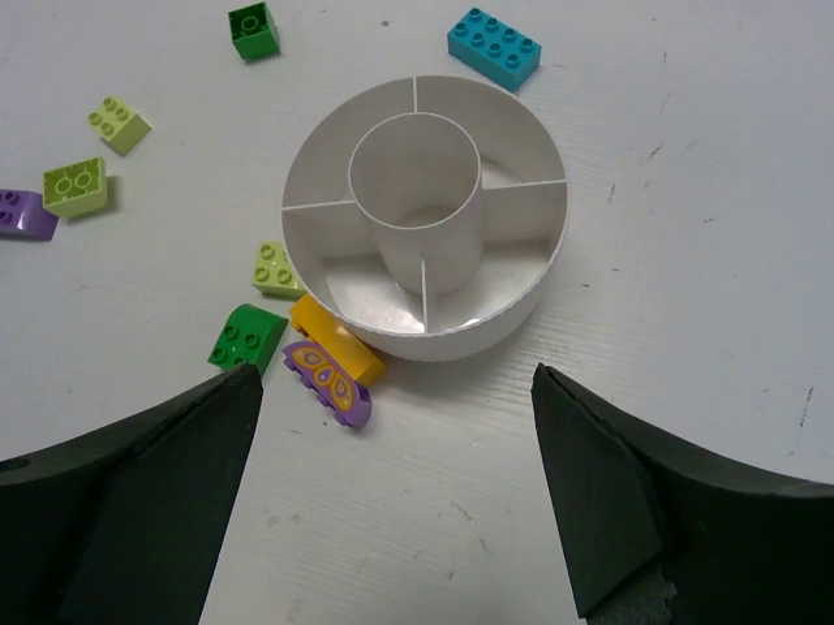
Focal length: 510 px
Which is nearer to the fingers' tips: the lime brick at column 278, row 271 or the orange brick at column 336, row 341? orange brick
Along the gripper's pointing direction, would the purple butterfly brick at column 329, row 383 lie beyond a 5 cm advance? yes
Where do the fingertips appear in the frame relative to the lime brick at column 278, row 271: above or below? below
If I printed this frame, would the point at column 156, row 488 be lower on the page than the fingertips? yes
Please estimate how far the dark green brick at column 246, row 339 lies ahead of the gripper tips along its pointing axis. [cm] 11.6
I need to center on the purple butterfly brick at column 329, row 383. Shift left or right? left
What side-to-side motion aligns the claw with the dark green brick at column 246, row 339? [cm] left: 10.5
